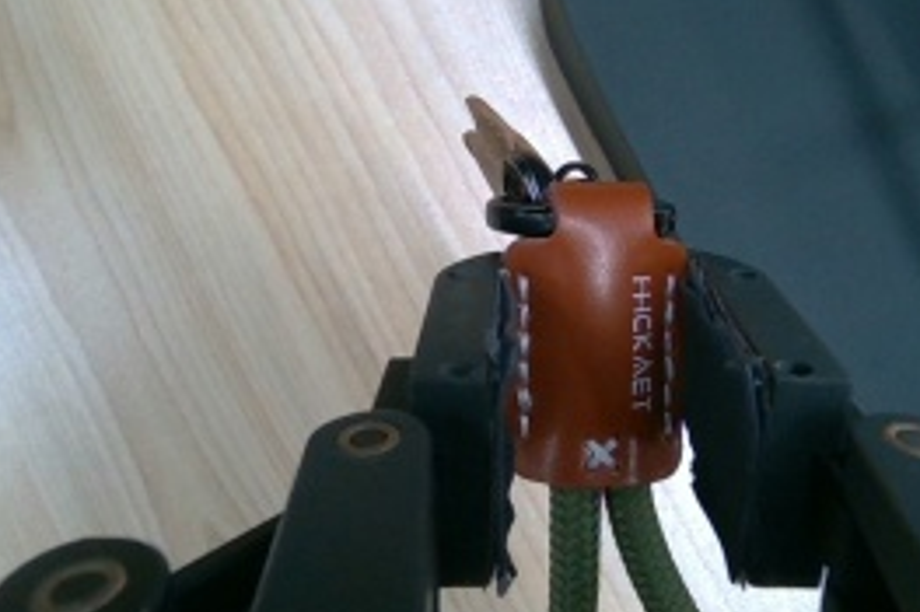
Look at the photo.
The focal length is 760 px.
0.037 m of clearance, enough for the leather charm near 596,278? yep
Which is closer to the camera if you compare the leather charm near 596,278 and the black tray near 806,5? the leather charm
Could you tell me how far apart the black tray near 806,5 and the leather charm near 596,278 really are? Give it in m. ~0.225 m
